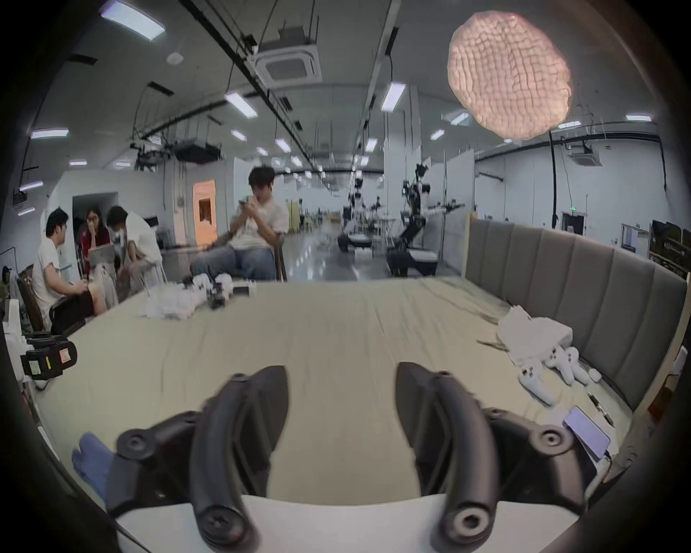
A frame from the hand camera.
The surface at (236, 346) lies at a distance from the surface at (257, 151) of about 8.209 m.
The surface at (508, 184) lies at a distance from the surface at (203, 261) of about 8.690 m.
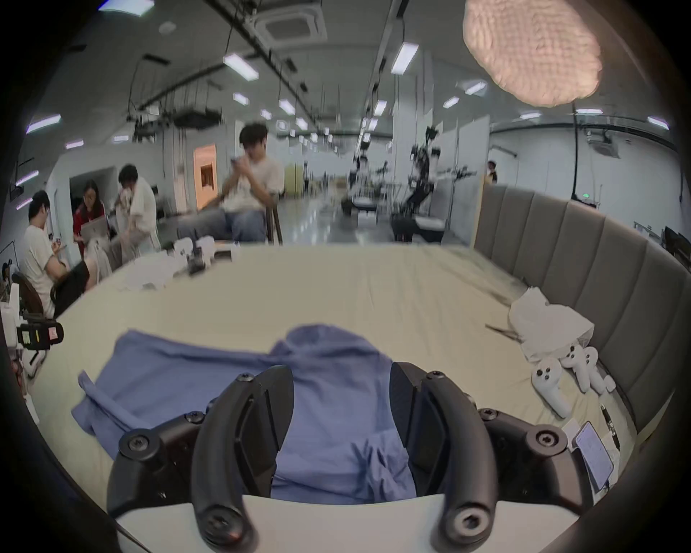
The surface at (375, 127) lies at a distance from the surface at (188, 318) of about 7.548 m.
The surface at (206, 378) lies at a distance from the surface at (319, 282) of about 0.406 m.
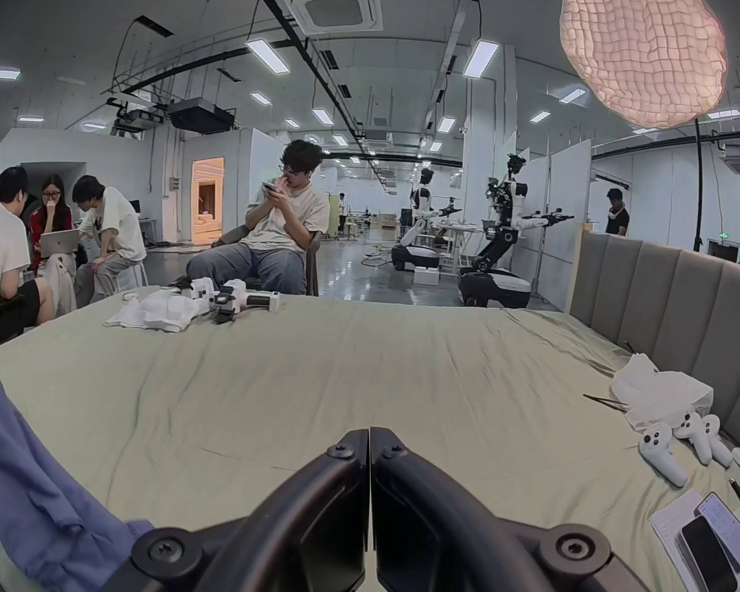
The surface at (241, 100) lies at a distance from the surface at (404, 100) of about 4.182 m.
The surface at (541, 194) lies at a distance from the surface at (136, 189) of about 8.613 m.
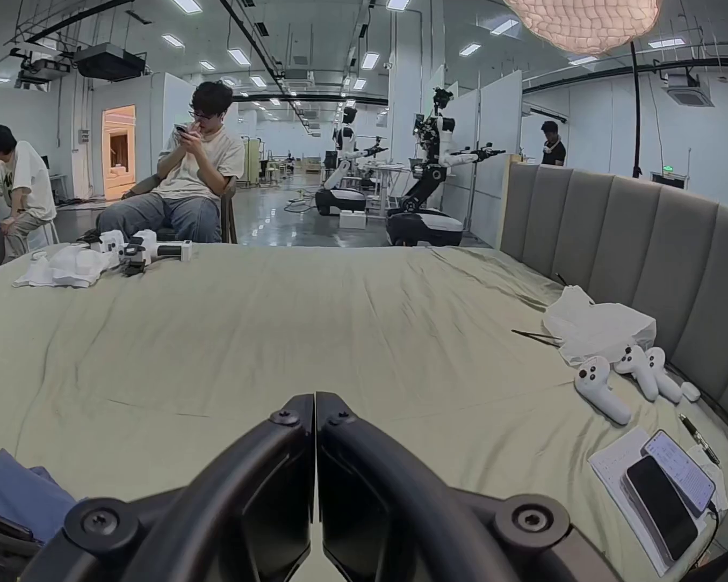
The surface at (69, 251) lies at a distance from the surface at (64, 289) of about 0.190 m.
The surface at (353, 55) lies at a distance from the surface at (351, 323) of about 7.803 m.
